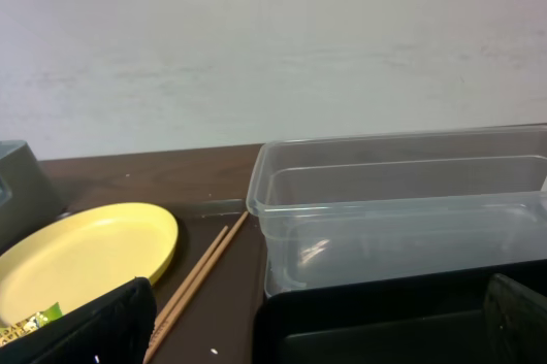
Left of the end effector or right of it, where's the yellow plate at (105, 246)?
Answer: From what I can see, left.
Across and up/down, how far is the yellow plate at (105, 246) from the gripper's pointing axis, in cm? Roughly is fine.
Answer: It's 24 cm to the left and 15 cm down in the gripper's frame.
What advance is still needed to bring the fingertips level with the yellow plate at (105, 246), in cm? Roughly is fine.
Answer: 25 cm along the approach axis.
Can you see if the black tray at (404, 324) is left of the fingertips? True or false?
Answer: false
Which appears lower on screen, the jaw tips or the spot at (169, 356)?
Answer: In the photo, the spot at (169, 356) appears lower than the jaw tips.
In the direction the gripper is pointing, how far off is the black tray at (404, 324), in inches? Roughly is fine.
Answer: 5 in more.
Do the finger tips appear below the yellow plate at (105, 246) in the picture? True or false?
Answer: True.
